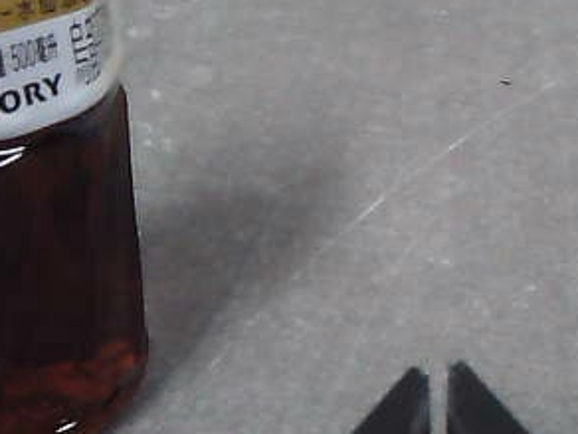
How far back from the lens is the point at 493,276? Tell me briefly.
Seen from the camera, the point at 493,276 lies at a depth of 318 mm.
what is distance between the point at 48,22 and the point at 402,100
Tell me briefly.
Between the point at 48,22 and the point at 402,100, the distance is 249 mm.
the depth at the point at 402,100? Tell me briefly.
The point at 402,100 appears at a camera distance of 417 mm.
